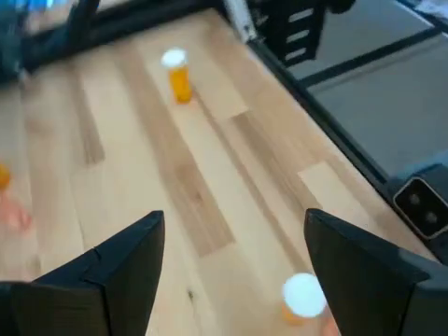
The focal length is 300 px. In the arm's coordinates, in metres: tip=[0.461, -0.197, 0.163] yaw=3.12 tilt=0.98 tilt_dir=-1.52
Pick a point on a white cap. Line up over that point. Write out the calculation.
White cap: at (304, 294)
Where the gripper would land: (242, 314)
Gap right in the image ~ 0.041 m
Gap up in the image ~ -0.001 m
Image right, in the arm's axes = (cos(yaw), sin(yaw)) = (cos(3.12), sin(3.12)) = (-1.000, 0.022)
Image up, in the arm's axes = (-sin(yaw), cos(yaw)) = (-0.022, -1.000)
Move = gap right * image right + gap up * image up = 0.041 * (-1.000, 0.022) + (-0.001) * (-0.022, -1.000) = (-0.041, 0.002) m
New position = tip + move = (0.461, -0.197) + (-0.041, 0.002) = (0.420, -0.195) m
Length of the move = sqrt((-0.041)**2 + 0.002**2) = 0.041 m
Already lined up (within 0.02 m)? 0.041 >= 0.02, so no
